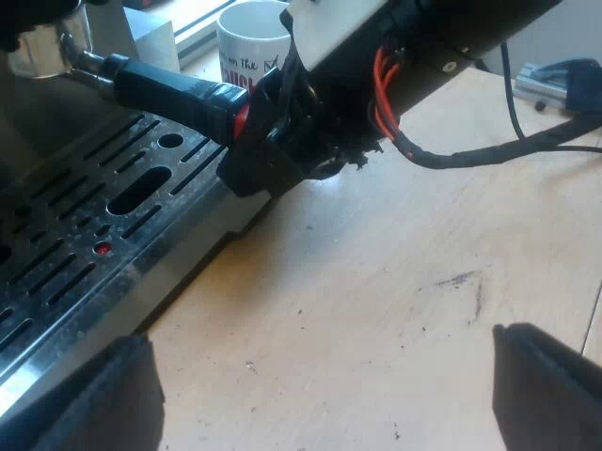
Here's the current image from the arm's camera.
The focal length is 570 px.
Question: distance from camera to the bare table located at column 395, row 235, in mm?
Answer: Around 452 mm.

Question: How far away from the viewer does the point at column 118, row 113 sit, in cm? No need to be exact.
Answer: Around 46 cm.

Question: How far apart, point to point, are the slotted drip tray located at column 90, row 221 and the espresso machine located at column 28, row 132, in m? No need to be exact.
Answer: Around 0.08 m.

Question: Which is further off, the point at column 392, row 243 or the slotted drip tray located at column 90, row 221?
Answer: The point at column 392, row 243.

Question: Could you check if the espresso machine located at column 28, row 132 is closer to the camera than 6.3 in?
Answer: No.

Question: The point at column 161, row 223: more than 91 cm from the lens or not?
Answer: No.

